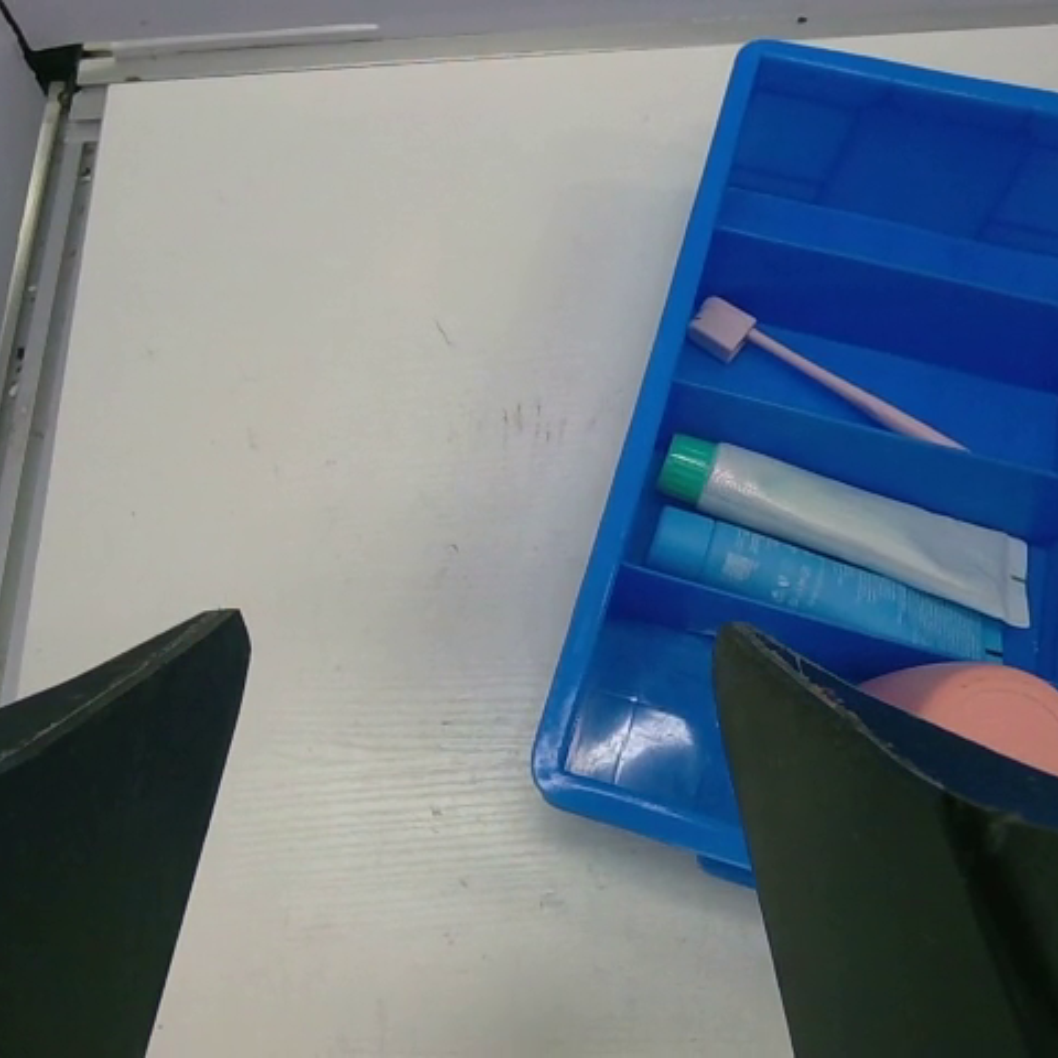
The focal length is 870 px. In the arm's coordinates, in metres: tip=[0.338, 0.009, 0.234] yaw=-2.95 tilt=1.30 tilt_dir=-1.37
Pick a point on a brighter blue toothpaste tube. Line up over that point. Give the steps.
Brighter blue toothpaste tube: pixel (713, 552)
Going straight down, the gripper lands at: (511, 800)
Error right in the image ≈ 0.081 m
Error up in the image ≈ 0.093 m
Image right, in the arm's axes = (cos(yaw), sin(yaw)) = (cos(-2.95), sin(-2.95)) = (-0.982, -0.190)
Image up, in the arm's axes = (-sin(yaw), cos(yaw)) = (0.190, -0.982)
Move = error right · image right + error up · image up = 0.081 · (-0.982, -0.190) + 0.093 · (0.190, -0.982) = (-0.062, -0.107) m
Goal = tip + move = (0.338, 0.009) + (-0.062, -0.107) = (0.276, -0.098) m
Distance to move = √((-0.062)² + (-0.107)²) = 0.124 m
Lined up before the move (within 0.02 m)? 0.124 ≥ 0.02, so no
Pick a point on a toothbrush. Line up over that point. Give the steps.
Toothbrush: pixel (721, 329)
Going straight down, the gripper lands at: (511, 800)
Error right in the image ≈ 0.097 m
Error up in the image ≈ 0.210 m
Image right, in the arm's axes = (cos(yaw), sin(yaw)) = (cos(-2.95), sin(-2.95)) = (-0.982, -0.190)
Image up, in the arm's axes = (-sin(yaw), cos(yaw)) = (0.190, -0.982)
Move = error right · image right + error up · image up = 0.097 · (-0.982, -0.190) + 0.210 · (0.190, -0.982) = (-0.055, -0.225) m
Goal = tip + move = (0.338, 0.009) + (-0.055, -0.225) = (0.283, -0.216) m
Distance to move = √((-0.055)² + (-0.225)²) = 0.232 m
Lined up before the move (within 0.02 m)? 0.232 ≥ 0.02, so no
